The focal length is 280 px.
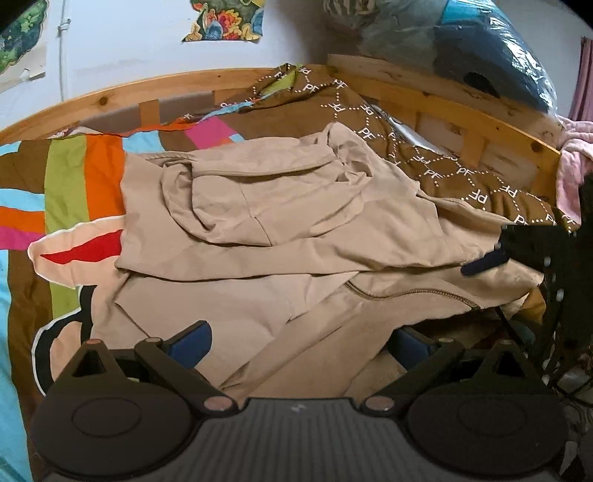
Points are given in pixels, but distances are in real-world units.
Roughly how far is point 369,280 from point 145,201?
31.0 cm

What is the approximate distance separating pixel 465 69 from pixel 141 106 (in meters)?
0.71

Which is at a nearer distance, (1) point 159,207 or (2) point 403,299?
(2) point 403,299

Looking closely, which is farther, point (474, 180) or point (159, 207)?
point (474, 180)

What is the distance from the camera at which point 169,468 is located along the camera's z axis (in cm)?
3.5

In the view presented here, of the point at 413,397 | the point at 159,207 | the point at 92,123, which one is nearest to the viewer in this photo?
the point at 413,397

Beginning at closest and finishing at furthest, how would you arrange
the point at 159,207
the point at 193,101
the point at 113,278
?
the point at 113,278 → the point at 159,207 → the point at 193,101

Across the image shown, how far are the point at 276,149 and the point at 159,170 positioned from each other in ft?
0.65

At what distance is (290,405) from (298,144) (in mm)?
501

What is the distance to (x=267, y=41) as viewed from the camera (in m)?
0.62

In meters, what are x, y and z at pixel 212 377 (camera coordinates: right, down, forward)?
(-0.068, 0.094, 0.192)

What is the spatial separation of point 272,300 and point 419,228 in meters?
0.24

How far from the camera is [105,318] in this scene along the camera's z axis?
0.22m

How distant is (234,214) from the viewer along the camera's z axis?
1.177 feet

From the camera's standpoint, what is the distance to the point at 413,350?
0.11 m

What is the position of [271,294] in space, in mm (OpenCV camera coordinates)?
(-28, 37, 263)

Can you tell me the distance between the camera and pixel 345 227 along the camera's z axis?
38.1cm

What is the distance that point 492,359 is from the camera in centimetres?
7.0

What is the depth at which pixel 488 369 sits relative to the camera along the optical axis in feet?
0.21

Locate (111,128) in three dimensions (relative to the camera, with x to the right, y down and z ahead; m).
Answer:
(-0.412, -0.275, 0.453)

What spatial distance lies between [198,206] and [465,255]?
0.37 meters

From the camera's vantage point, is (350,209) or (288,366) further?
(350,209)

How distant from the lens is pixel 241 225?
0.35m
